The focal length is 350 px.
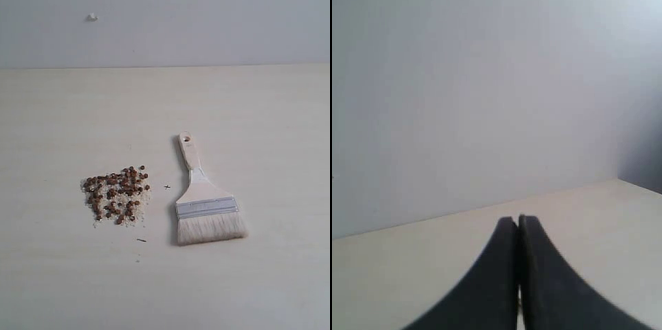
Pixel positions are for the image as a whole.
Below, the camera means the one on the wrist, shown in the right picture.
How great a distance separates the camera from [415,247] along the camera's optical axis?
25.17 inches

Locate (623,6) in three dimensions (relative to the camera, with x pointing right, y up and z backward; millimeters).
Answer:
(345, 434, -925)

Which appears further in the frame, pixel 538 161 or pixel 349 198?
pixel 538 161

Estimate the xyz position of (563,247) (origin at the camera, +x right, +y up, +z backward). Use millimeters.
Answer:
(108, -135, -573)

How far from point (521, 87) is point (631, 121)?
0.442 metres

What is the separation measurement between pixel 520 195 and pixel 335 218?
408 millimetres

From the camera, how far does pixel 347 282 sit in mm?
537

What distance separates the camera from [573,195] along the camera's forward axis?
2.988 feet

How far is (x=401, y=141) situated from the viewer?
688 millimetres

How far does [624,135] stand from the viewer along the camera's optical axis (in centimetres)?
105.0

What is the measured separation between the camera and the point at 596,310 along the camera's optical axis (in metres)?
0.065

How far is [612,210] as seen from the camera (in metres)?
0.821

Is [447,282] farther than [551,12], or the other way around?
[551,12]

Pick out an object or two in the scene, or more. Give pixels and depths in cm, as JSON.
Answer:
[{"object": "wall", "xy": [467, 101], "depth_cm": 73.9}, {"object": "table", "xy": [629, 229], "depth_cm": 73.0}]

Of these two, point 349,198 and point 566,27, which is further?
point 566,27

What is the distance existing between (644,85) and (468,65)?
2.011ft

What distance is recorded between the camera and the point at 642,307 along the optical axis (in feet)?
1.622

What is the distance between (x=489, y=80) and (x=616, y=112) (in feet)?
1.474
